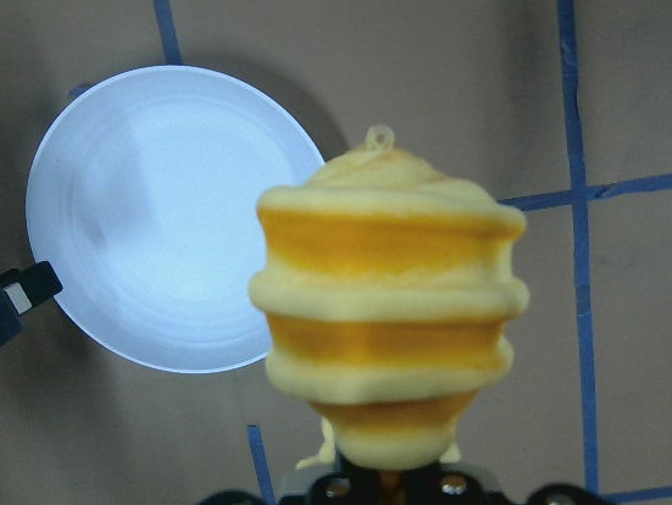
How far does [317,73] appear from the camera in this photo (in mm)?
354

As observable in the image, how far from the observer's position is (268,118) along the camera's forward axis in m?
0.348

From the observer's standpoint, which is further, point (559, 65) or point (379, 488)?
point (559, 65)

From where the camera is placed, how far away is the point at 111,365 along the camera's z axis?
417mm

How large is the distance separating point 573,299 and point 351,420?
12.46 inches

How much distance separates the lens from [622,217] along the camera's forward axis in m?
0.373

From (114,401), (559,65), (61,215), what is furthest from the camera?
(114,401)

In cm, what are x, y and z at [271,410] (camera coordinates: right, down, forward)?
(-4.8, 11.7, 42.3)

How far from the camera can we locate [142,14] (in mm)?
347

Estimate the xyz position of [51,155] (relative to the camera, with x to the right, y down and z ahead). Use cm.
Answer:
(-17.6, -6.0, 35.0)

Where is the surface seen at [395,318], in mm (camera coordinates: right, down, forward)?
(11, 13, 109)

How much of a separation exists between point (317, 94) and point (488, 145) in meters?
0.114

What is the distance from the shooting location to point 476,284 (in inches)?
4.49

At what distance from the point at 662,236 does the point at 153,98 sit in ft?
1.124

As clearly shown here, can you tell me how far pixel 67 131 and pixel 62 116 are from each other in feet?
0.036

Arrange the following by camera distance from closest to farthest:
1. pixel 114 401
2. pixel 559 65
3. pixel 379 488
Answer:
1. pixel 379 488
2. pixel 559 65
3. pixel 114 401

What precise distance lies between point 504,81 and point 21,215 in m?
0.332

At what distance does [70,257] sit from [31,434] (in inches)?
6.16

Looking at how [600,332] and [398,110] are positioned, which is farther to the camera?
[600,332]

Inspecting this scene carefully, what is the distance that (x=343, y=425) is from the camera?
0.389 feet

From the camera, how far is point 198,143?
1.205 ft

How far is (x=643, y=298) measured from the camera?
389mm

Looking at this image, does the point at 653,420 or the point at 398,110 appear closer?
the point at 398,110
